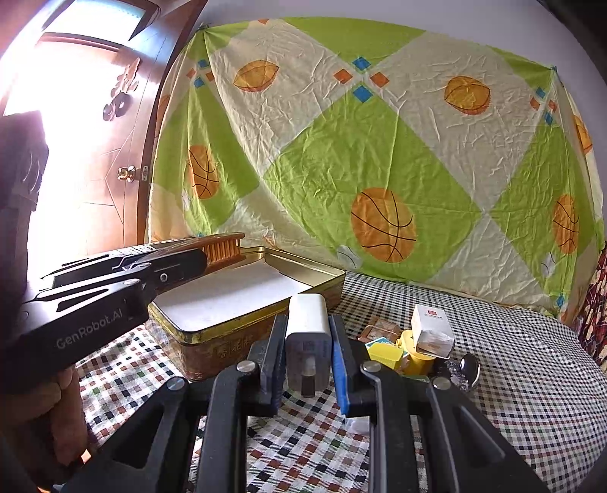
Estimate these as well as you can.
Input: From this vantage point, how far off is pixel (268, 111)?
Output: The camera is 50.2 cm from pixel (268, 111).
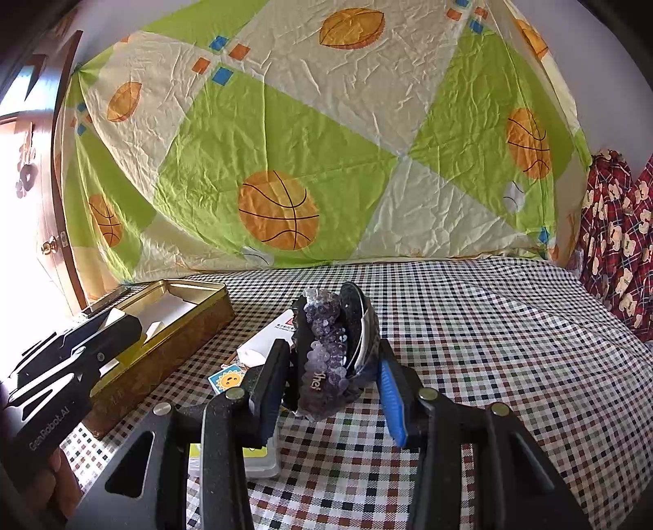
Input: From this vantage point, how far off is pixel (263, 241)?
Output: The camera is 47.5 cm from pixel (263, 241).
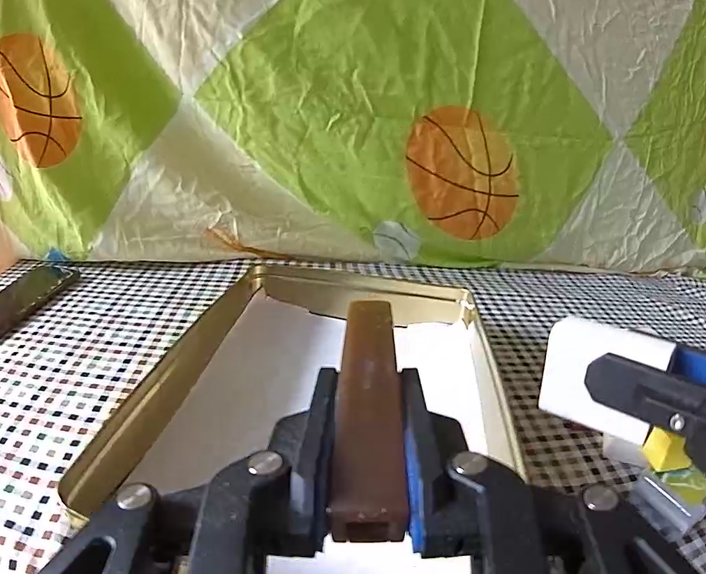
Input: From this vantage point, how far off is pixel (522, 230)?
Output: The camera is 52.0 cm from pixel (522, 230).
